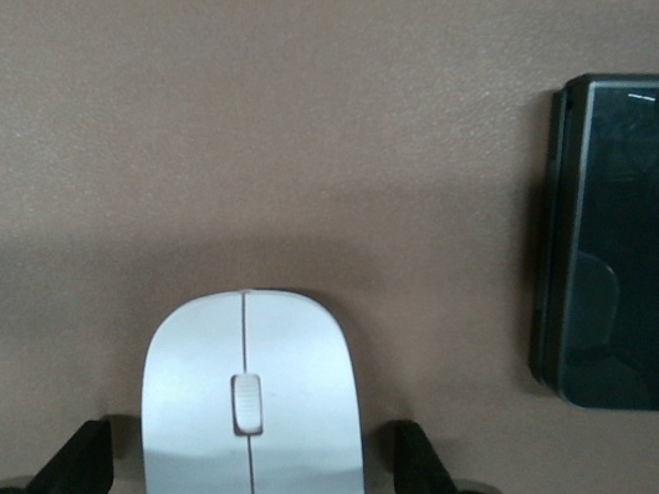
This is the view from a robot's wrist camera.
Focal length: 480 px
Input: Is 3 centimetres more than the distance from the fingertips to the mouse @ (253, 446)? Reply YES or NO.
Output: NO
